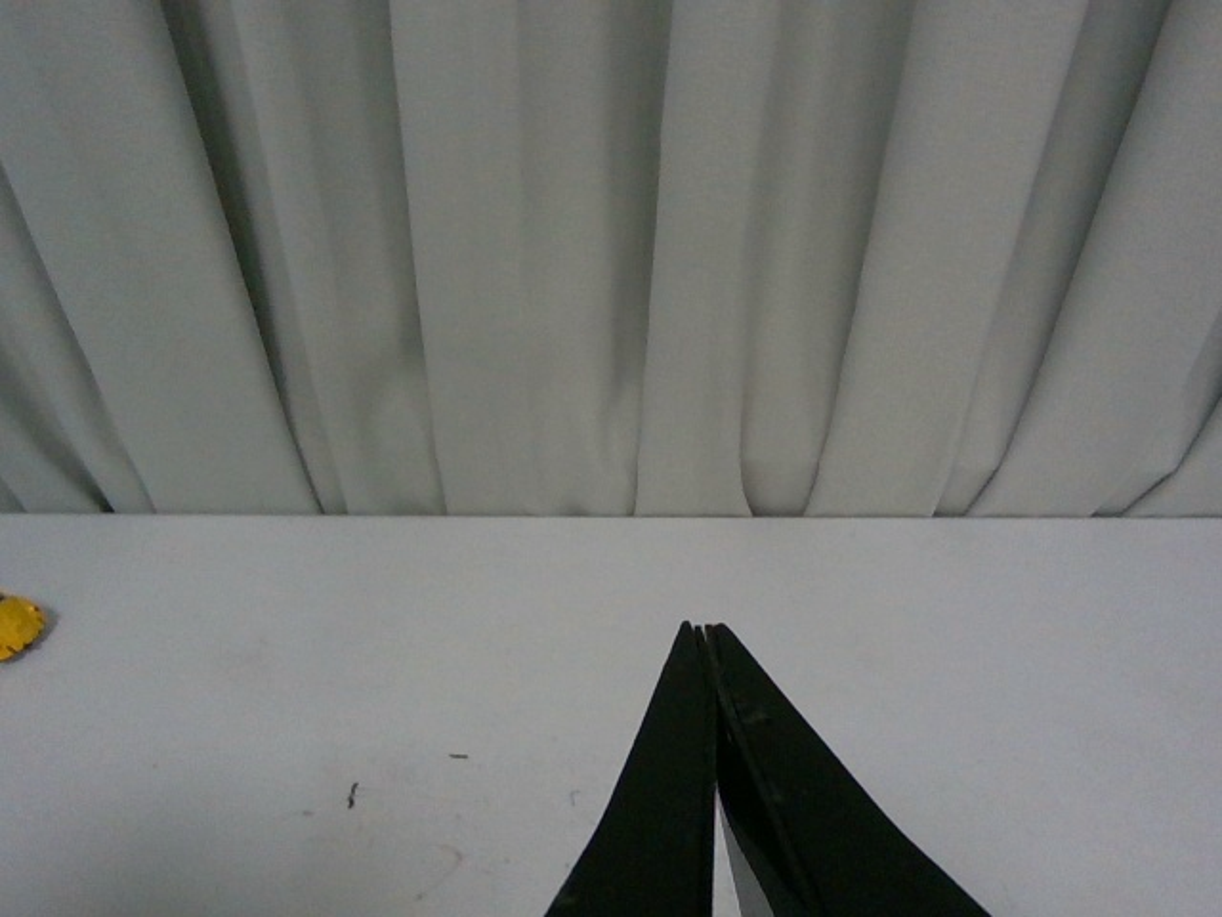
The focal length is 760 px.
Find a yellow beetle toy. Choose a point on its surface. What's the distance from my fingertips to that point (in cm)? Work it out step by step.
Where the fingertips would meet: at (671, 638), depth ≈ 10.0 cm
Yellow beetle toy: at (16, 623), depth ≈ 46.2 cm
Ahead = object depth − fingertip depth = 46.2 − 10.0 = 36.2 cm
Right of the fingertips ≈ -37.3 cm
Down from the fingertips ≈ 7.3 cm
Total distance = √(ahead² + right² + down²) = √(36.2² + (-37.3)² + 7.3²) = 52.5 cm
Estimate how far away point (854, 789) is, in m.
0.07
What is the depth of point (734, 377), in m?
0.49
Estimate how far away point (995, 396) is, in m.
0.52
